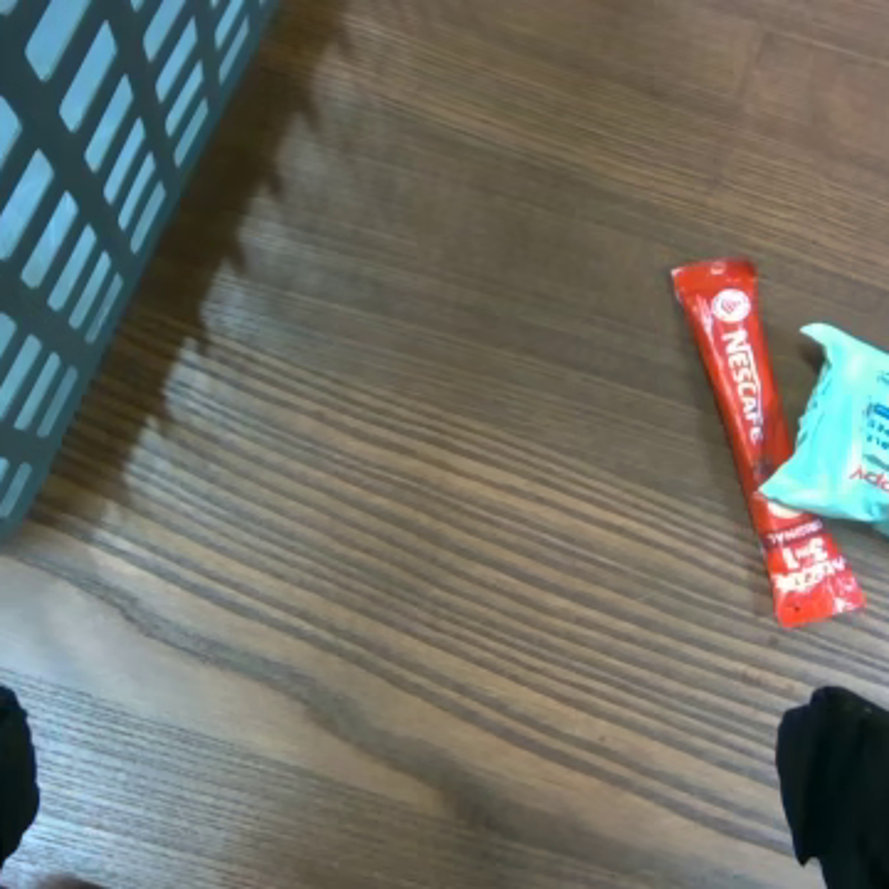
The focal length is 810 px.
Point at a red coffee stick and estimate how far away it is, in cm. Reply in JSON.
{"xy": [717, 285], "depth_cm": 33.6}
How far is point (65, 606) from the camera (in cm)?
31.0
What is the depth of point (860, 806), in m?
0.08
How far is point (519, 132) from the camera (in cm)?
34.8
